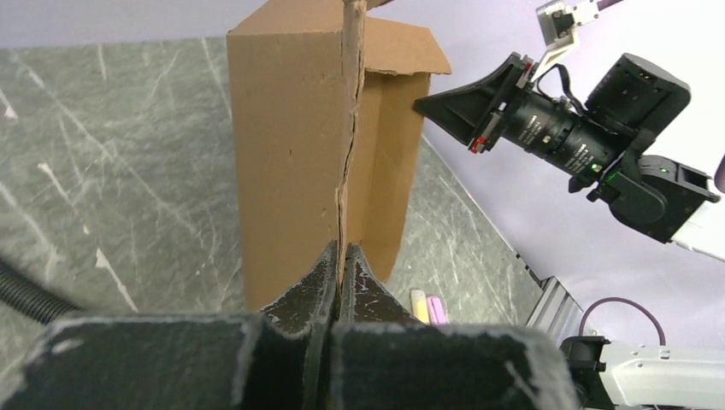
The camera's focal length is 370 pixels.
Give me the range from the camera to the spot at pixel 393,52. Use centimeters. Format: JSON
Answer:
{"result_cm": 32.7}
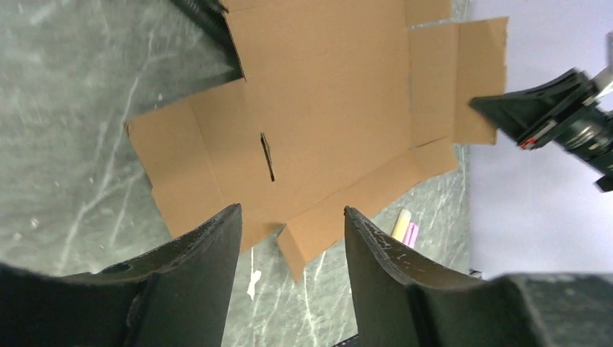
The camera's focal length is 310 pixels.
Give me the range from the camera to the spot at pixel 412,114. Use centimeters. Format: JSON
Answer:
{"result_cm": 48.4}
